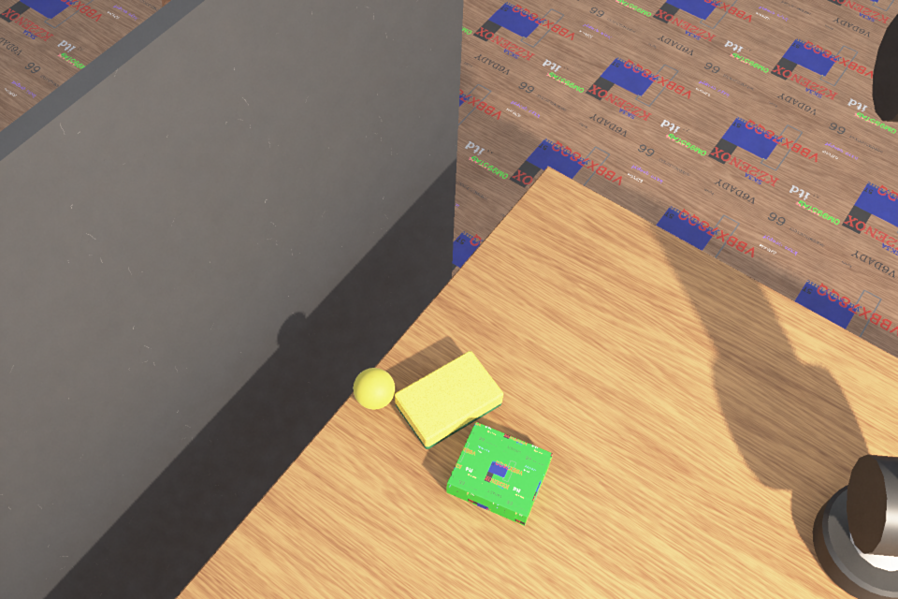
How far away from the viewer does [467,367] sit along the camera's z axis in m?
1.00

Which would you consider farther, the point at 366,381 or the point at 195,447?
the point at 195,447

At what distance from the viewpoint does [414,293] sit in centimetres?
144.9

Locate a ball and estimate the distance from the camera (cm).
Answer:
[373,388], 96.7 cm

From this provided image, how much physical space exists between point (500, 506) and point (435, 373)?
15.6 centimetres

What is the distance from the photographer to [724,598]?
0.90 meters

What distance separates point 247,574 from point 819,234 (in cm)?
140.8

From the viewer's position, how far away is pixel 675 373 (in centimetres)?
102.9

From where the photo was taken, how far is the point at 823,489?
3.158 feet

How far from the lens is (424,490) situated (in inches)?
37.53

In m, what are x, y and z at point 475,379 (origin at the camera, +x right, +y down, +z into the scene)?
(0.028, 0.083, 0.990)

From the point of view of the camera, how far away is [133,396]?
92.4 centimetres

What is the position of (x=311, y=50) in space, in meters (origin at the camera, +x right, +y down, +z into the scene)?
(-0.125, -0.228, 0.872)

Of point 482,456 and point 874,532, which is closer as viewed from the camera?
point 874,532

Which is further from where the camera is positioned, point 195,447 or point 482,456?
point 195,447

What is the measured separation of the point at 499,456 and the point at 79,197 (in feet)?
1.51

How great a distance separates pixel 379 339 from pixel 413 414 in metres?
0.46

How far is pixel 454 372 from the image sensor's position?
3.262 feet
